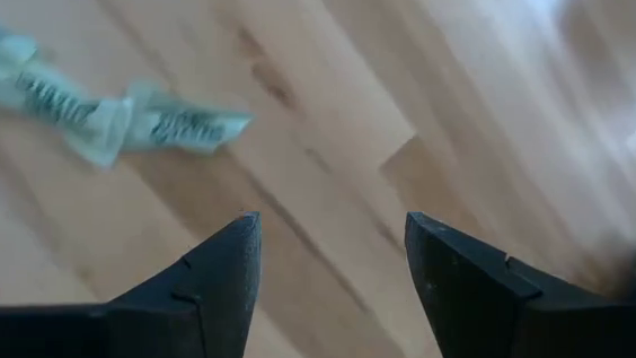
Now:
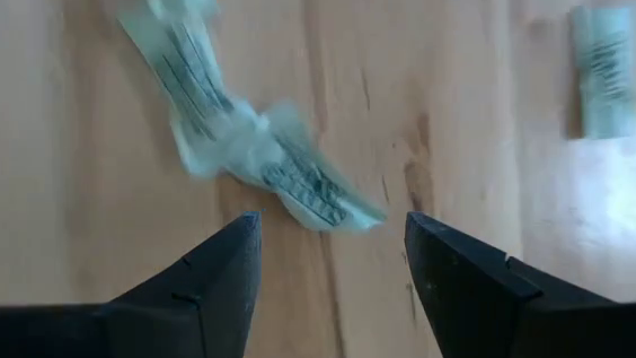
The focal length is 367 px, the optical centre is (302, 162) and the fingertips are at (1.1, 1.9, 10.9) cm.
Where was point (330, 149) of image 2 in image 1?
[187, 89]
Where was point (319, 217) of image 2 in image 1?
[206, 140]
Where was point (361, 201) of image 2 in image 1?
[229, 113]
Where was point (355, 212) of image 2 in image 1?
[228, 122]
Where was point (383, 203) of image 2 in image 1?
[247, 106]
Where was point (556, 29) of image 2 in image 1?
out of view
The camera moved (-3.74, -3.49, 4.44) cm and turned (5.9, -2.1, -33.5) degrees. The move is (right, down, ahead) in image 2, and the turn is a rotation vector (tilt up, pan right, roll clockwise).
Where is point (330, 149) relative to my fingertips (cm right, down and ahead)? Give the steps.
Same point in image 1: (187, 89)
Lens distortion: small
Without the rotation = (187, 89) rotated by (-5.9, 2.1, 33.5) degrees = (250, 80)
Shift in x = 250 - 330 = -80 px
Pixels from centre = 250 - 302 = -52 px
Depth = (focal length * move right - pixels from centre * move ahead) / shift = (367 * (-3.74) - (-52) * 4.44) / (-80) = (-1372.58 - (-230.88)) / (-80) = -1141.7 / (-80) = 14.3 cm
Right of the camera = (x - centre x) * depth / focal length = (330 - 302) * 14.3 / 367 = 1.1 cm
Down from the camera = (y - centre y) * depth / focal length = (149 - 162) * 14.3 / 367 = -0.5 cm
Offset = (right, down, depth) - fingertips = (1.1, -0.5, 14.3) - (1.1, 1.9, 10.9) = (0.0, -2.4, 3.4) cm
Would closing now pinch that exact spot? no
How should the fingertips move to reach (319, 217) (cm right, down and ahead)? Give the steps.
Same point in image 1: (206, 140)
Lens distortion: small
Without the rotation = (206, 140) rotated by (-5.9, 2.1, 33.5) degrees = (237, 131)
Shift in y = 131 - 217 = -86 px
Pixels from centre = 131 - 162 = -31 px
Depth = (focal length * move down - pixels from centre * move ahead) / shift = (367 * (-3.49) - (-31) * 4.44) / (-86) = (-1280.83 - (-137.64)) / (-86) = -1143.19 / (-86) = 13.3 cm
Right of the camera = (x - centre x) * depth / focal length = (319 - 302) * 13.3 / 367 = 0.6 cm
Down from the camera = (y - centre y) * depth / focal length = (217 - 162) * 13.3 / 367 = 2.0 cm
Offset = (right, down, depth) - fingertips = (0.6, 2.0, 13.3) - (1.1, 1.9, 10.9) = (-0.5, 0.1, 2.4) cm
Would closing now pinch that exact spot? no
